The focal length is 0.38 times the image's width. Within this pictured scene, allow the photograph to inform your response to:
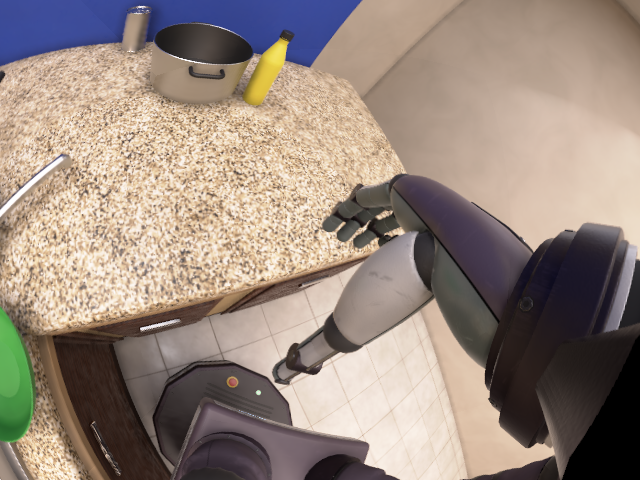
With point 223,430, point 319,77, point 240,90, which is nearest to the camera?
point 223,430

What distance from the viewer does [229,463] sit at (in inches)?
9.56

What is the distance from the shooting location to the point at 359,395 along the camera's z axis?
135.6 centimetres

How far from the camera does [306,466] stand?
1.240ft

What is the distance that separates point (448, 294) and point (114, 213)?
1.441 ft

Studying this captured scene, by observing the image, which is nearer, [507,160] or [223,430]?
[223,430]

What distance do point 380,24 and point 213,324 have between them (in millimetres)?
2281

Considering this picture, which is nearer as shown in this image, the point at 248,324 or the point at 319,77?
the point at 319,77

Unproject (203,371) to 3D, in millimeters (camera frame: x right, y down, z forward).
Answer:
(-454, 513, 777)

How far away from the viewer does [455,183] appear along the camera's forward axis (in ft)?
5.241

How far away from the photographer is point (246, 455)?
27.2cm

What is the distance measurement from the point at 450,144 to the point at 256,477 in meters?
2.029

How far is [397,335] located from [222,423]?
1650 mm

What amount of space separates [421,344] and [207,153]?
2.099 meters

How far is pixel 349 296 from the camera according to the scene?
9.5cm

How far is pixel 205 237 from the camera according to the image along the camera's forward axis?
373mm

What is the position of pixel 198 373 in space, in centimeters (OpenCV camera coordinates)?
(-47.1, 51.8, 76.2)

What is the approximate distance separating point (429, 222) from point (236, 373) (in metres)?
1.011

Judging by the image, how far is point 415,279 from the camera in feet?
0.254

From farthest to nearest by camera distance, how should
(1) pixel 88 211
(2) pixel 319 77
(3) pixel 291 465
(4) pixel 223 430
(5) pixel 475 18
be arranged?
(5) pixel 475 18 > (2) pixel 319 77 > (3) pixel 291 465 > (4) pixel 223 430 > (1) pixel 88 211

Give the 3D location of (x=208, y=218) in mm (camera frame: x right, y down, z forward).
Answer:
(-192, -37, 388)

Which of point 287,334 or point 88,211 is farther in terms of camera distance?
point 287,334

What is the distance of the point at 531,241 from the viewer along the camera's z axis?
1.200 m
